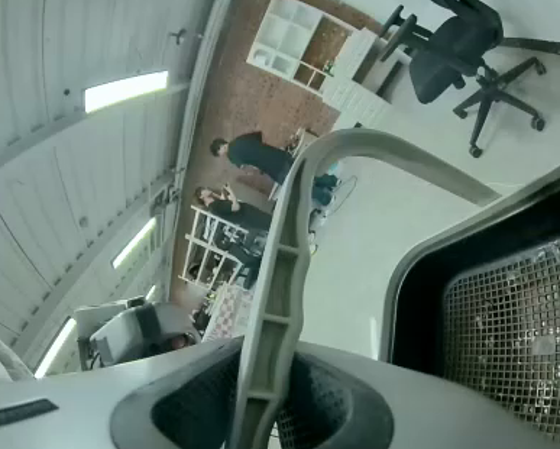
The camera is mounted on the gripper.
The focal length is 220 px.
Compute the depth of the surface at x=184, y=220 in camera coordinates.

~18.3ft.

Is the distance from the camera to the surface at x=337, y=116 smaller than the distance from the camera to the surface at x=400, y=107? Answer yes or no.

No.

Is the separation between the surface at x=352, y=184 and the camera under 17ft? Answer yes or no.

Yes.

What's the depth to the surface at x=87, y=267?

~8.0ft.

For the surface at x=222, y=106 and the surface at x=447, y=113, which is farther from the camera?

The surface at x=222, y=106.

